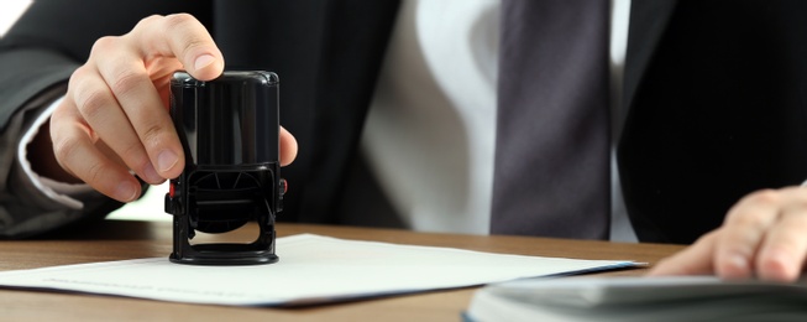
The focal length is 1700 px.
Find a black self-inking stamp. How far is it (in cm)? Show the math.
Position in the image: (225, 166)
Edge pixels: (223, 263), (230, 72)
Span in pixels = √((230 − 223)² + (263 − 72)²) = 191 px
Real span ≈ 9.0 cm
Distance from the camera = focal length × real span ÷ span in pixels = 1700 × 9.0 ÷ 191 = 80.1 cm
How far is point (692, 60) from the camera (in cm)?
108.4
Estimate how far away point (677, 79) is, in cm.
107.7
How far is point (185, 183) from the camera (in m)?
0.808
